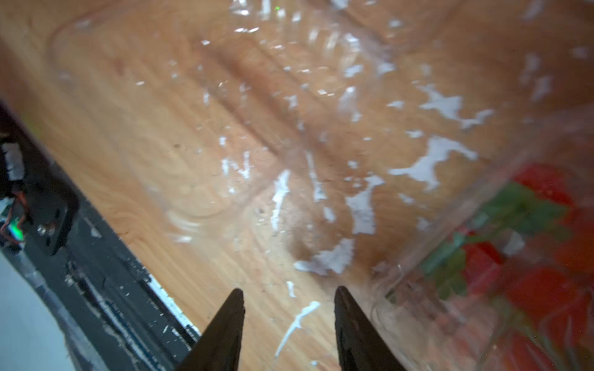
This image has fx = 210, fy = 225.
Question: Is the separation between the container at (x=483, y=294) and the tool tip below 0.16m?
1) Yes 2) No
Answer: 1)

